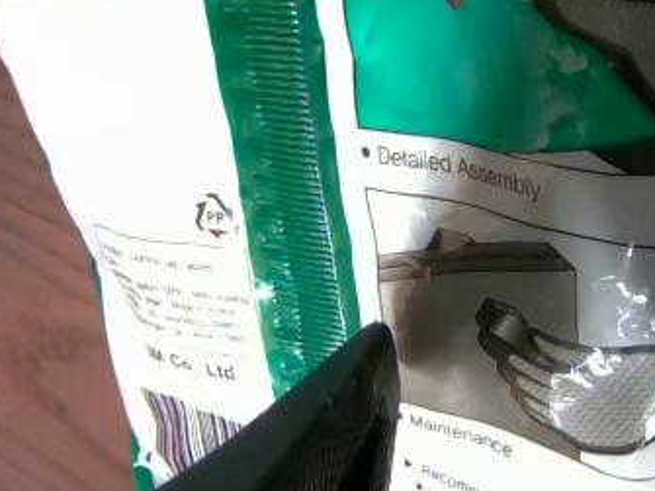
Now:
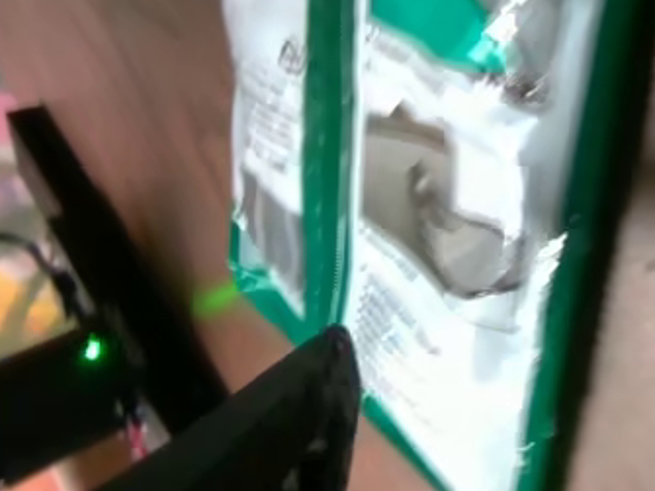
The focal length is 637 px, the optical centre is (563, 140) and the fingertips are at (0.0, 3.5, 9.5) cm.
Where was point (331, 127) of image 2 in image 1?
[313, 291]
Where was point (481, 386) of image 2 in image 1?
out of view
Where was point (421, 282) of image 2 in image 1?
[528, 451]
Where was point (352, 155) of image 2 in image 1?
[361, 314]
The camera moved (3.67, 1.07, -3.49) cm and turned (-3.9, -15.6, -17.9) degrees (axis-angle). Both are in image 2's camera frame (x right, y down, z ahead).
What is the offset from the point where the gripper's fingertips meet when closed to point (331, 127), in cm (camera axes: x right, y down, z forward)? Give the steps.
Match in image 1: (313, 291)
Lens distortion: small
Corrected for the turn = (313, 291) rotated by (3.9, 15.6, 17.9) degrees = (473, 186)
Parallax in x = 473 - 331 = 142 px
Pixels from centre = 473 - 563 = -90 px
Depth = (focal length * move right - pixels from centre * move ahead) / parallax = (637 * 3.67 - (-90) * (-3.49)) / 142 = (2337.79 - 314.1) / 142 = 2023.69 / 142 = 14.3 cm
Right of the camera = (x - centre x) * depth / focal length = (331 - 563) * 14.3 / 637 = -5.2 cm
Down from the camera = (y - centre y) * depth / focal length = (127 - 140) * 14.3 / 637 = -0.3 cm
Offset = (right, down, depth) - fingertips = (-5.2, -0.3, 14.3) - (0.0, 3.5, 9.5) = (-5.2, -3.8, 4.8) cm
Is that point where the fingertips would close? no
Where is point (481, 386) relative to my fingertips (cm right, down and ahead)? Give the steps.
Match in image 1: out of view, so can't triangulate
Depth by eye: about 13.0 cm
Right of the camera = (x - centre x) * depth / focal length = (481 - 563) * 13.0 / 637 = -1.7 cm
Down from the camera = (y - centre y) * depth / focal length = (386 - 140) * 13.0 / 637 = 5.0 cm
Offset = (right, down, depth) - fingertips = (-1.7, 5.0, 13.0) - (0.0, 3.5, 9.5) = (-1.7, 1.5, 3.5) cm
Is that point where the fingertips would close? no
